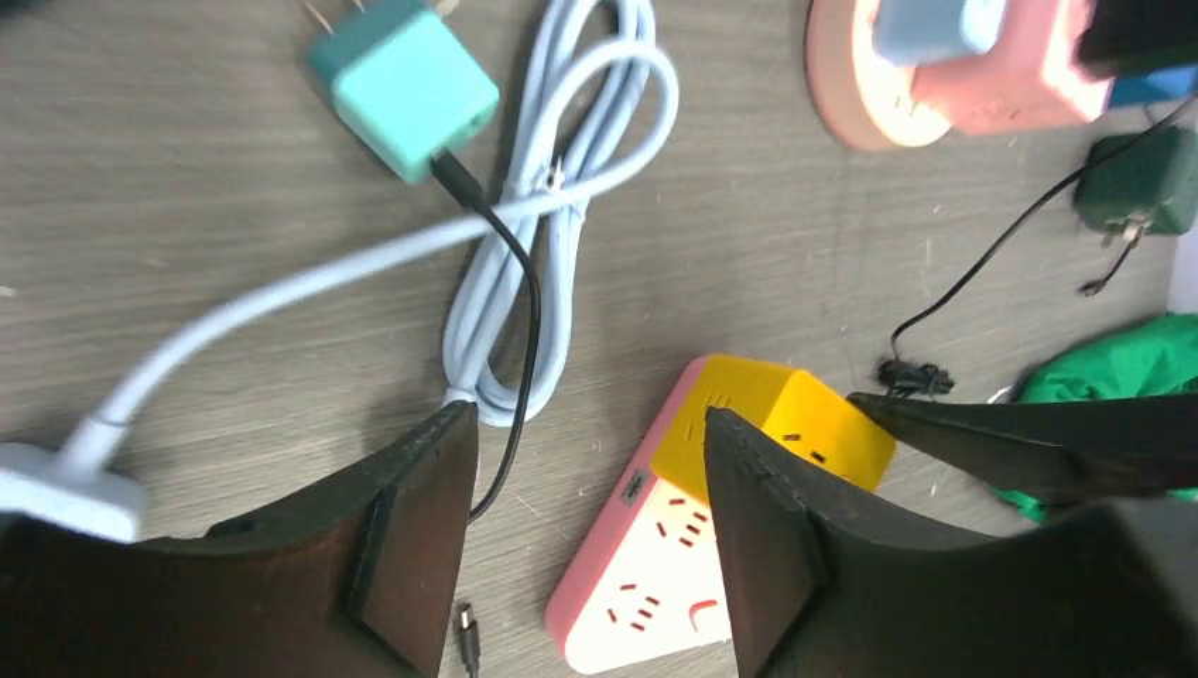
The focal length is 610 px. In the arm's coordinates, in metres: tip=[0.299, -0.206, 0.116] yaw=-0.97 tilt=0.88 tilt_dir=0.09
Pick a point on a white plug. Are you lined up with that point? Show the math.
White plug: at (85, 500)
Where the gripper would land if it went straight down: (472, 364)
Error right in the image ≈ -0.114 m
Error up in the image ≈ -0.028 m
Image right, in the arm's axes = (cos(yaw), sin(yaw)) = (cos(-0.97), sin(-0.97)) = (0.565, -0.825)
Image up, in the arm's axes = (-sin(yaw), cos(yaw)) = (0.825, 0.565)
Move = error right · image right + error up · image up = -0.114 · (0.565, -0.825) + (-0.028) · (0.825, 0.565) = (-0.088, 0.078) m
Target = tip + move = (0.299, -0.206) + (-0.088, 0.078) = (0.211, -0.128) m
Distance to move = √((-0.088)² + 0.078²) = 0.118 m
Lined up (within 0.02 m)? 0.118 ≥ 0.02, so no
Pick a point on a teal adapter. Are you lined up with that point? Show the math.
Teal adapter: at (413, 95)
Where the gripper would land if it went straight down: (472, 364)
Error right in the image ≈ -0.023 m
Error up in the image ≈ 0.087 m
Image right, in the arm's axes = (cos(yaw), sin(yaw)) = (cos(-0.97), sin(-0.97)) = (0.565, -0.825)
Image up, in the arm's axes = (-sin(yaw), cos(yaw)) = (0.825, 0.565)
Move = error right · image right + error up · image up = -0.023 · (0.565, -0.825) + 0.087 · (0.825, 0.565) = (0.059, 0.068) m
Target = tip + move = (0.299, -0.206) + (0.059, 0.068) = (0.358, -0.138) m
Distance to move = √(0.059² + 0.068²) = 0.090 m
Lined up (within 0.02 m)? 0.090 ≥ 0.02, so no
